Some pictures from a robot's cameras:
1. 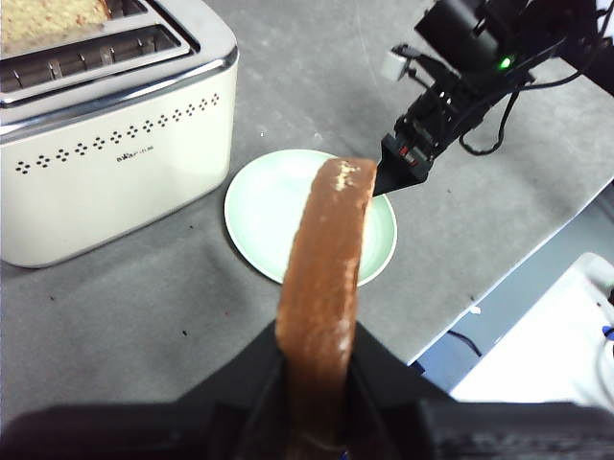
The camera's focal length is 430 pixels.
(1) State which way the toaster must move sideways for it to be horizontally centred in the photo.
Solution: right
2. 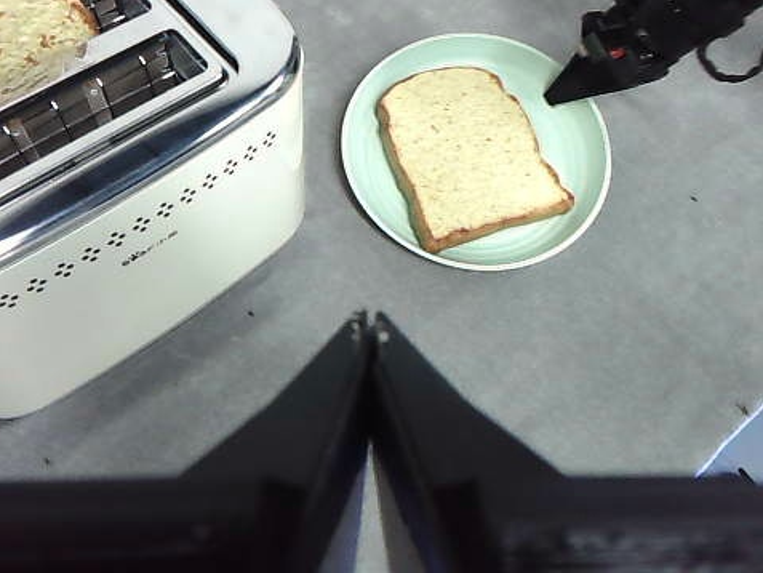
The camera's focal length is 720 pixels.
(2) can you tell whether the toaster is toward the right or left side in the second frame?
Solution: left
